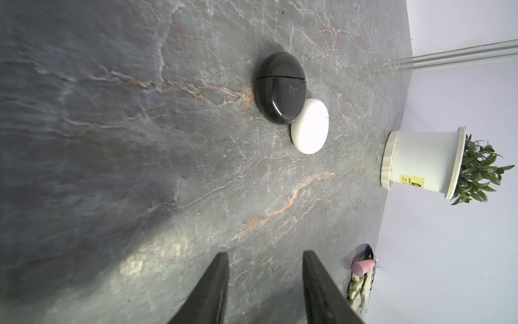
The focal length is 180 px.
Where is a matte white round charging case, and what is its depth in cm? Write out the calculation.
Location: (309, 126)
Opposite edges: (297, 149), (325, 106)
Span in pixels = √((325 − 297)² + (149 − 106)²) = 51 px
Actual span ≈ 4.8 cm
Depth = focal length × actual span / span in pixels = 180 × 4.8 / 51 = 16.9 cm
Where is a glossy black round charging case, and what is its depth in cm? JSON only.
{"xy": [280, 88], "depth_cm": 12.7}
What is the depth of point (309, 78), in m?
0.188
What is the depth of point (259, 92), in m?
0.128
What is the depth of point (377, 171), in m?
0.464
